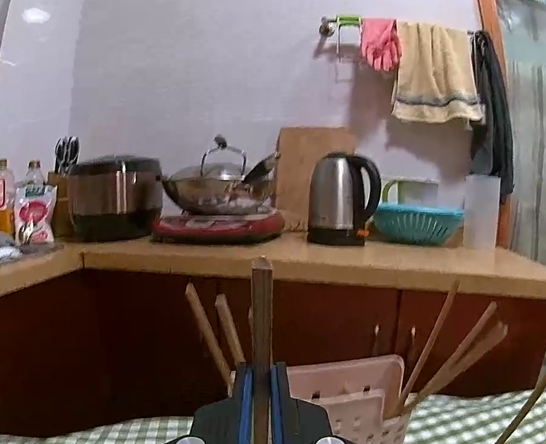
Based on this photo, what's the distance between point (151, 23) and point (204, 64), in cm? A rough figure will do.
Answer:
Looks like 36 centimetres.
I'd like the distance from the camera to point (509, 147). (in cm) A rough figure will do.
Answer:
It's roughly 102 centimetres from the lens.
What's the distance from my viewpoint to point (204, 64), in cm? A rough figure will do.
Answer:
Roughly 134 centimetres from the viewpoint.
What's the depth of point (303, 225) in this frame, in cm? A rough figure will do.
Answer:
Approximately 121 centimetres.
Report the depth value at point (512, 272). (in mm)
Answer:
670 millimetres or so.
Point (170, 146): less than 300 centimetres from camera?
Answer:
yes
